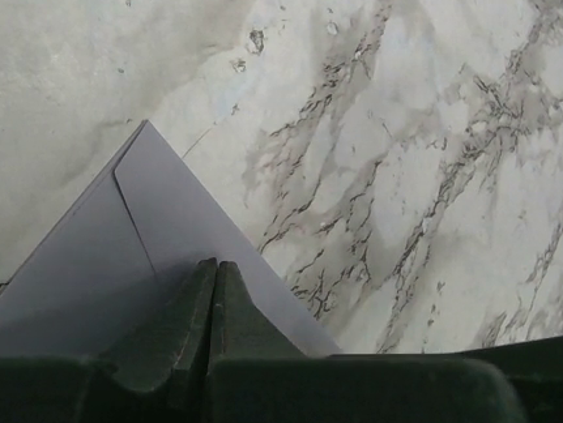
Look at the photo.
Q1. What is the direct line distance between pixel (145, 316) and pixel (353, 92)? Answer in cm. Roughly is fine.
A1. Estimated: 12 centimetres.

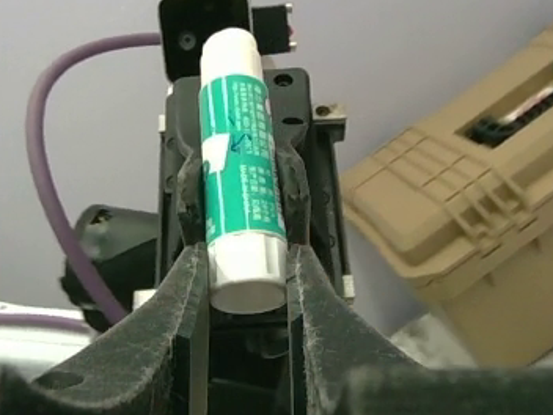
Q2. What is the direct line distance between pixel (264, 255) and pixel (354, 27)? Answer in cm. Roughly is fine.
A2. Estimated: 63 centimetres.

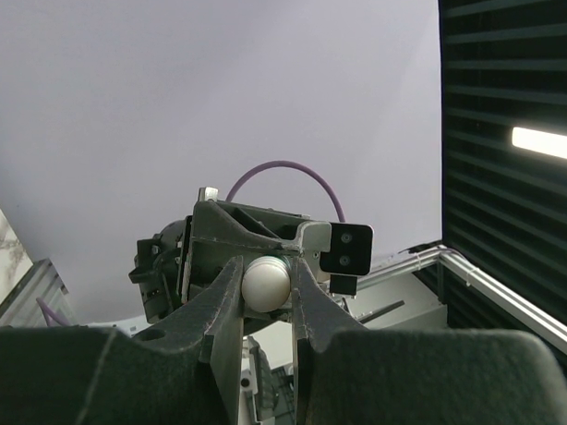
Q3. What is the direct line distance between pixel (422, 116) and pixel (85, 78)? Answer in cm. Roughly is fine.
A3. Estimated: 71 centimetres.

